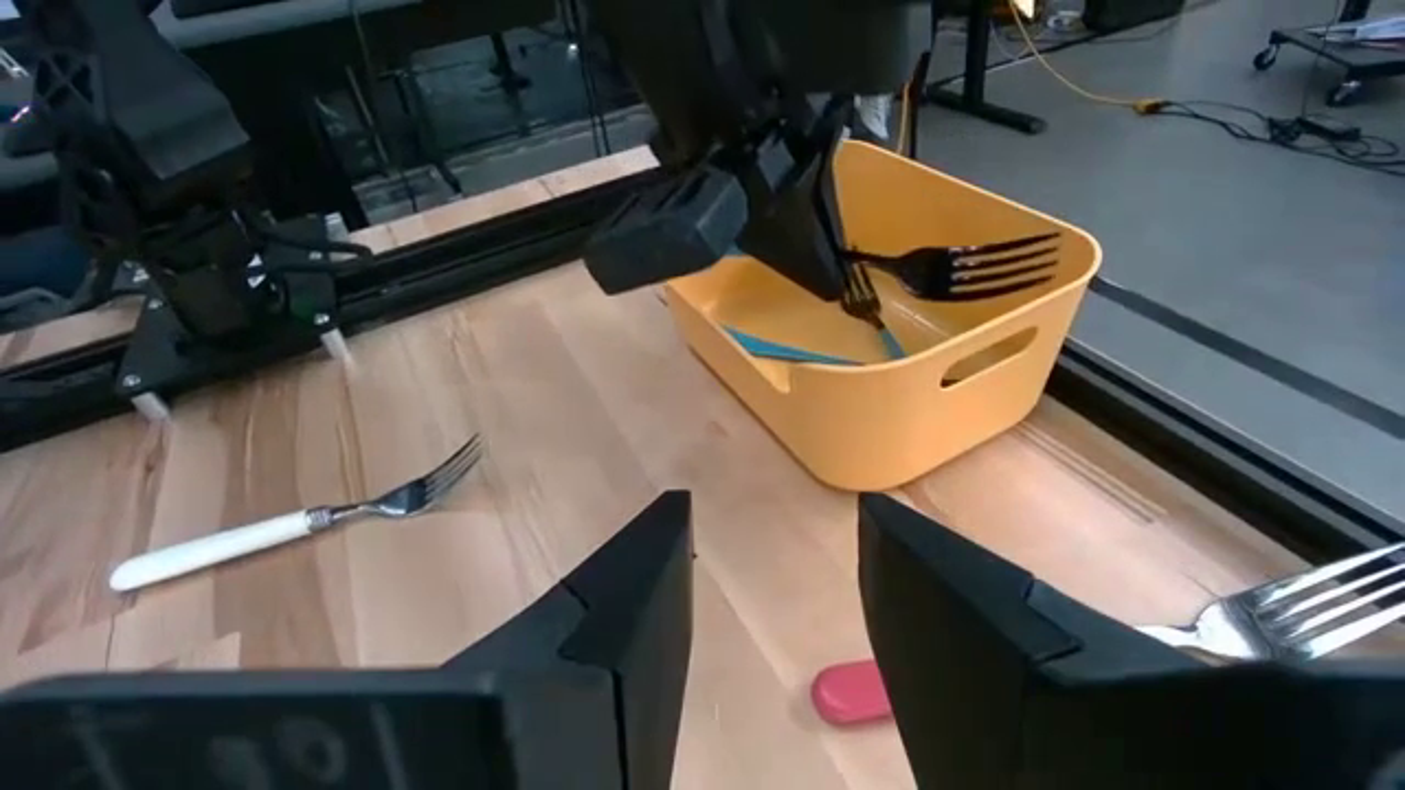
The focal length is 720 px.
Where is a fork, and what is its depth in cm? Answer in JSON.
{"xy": [967, 268], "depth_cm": 34.1}
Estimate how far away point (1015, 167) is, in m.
2.616
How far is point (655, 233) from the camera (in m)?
0.225
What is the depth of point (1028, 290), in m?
0.322
